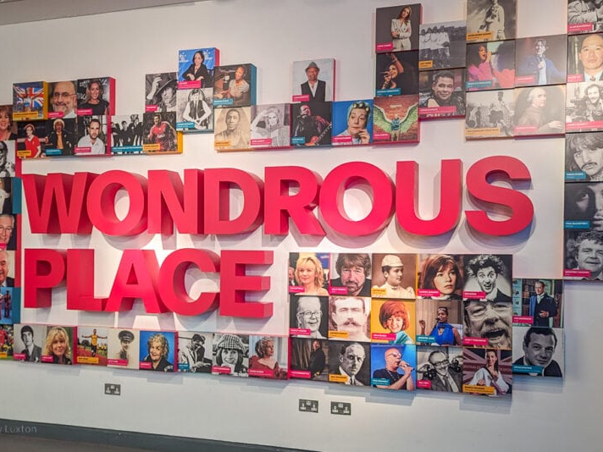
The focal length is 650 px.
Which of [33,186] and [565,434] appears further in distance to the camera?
[33,186]

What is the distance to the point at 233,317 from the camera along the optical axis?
4.59 m

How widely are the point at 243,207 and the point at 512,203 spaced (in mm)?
1783

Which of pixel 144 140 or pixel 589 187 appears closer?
pixel 589 187

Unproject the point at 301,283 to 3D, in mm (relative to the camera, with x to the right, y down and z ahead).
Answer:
(3, 395, 4399)

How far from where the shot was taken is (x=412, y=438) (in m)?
4.21

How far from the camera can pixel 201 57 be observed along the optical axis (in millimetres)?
4674

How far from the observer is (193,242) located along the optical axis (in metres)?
4.68

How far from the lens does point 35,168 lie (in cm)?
510

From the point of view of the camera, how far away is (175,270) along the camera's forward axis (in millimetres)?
4573

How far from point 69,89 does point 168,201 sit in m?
1.30

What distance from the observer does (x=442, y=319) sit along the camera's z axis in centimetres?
413

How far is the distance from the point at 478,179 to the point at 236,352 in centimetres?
201

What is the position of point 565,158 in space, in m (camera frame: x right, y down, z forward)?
(1.60, -0.41, 3.96)

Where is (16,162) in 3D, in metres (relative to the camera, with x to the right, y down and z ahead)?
(-2.29, -0.51, 5.14)

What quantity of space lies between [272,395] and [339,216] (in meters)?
1.35

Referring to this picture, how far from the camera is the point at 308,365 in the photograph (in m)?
4.38

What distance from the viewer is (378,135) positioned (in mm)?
4277

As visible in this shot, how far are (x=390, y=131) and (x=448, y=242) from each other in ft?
2.68

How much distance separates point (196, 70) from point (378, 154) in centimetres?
148
